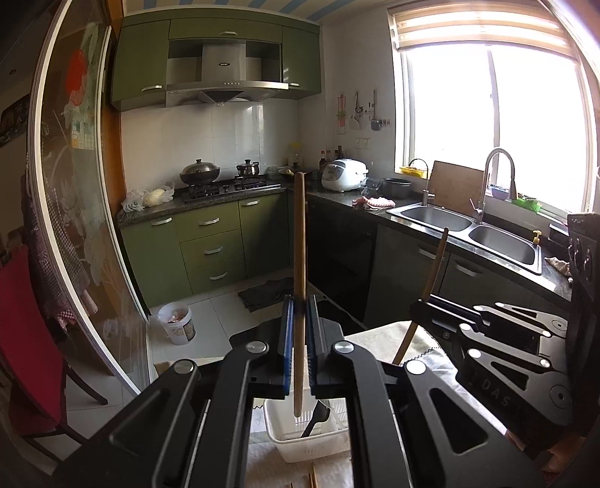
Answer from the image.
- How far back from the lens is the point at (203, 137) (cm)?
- 172.0cm.
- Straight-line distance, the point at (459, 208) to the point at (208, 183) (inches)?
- 70.1in.
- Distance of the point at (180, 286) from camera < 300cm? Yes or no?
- Yes.
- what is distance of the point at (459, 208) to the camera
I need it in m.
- 1.072m.
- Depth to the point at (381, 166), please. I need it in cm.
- 156.3cm.
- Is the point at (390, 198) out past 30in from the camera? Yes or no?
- Yes.
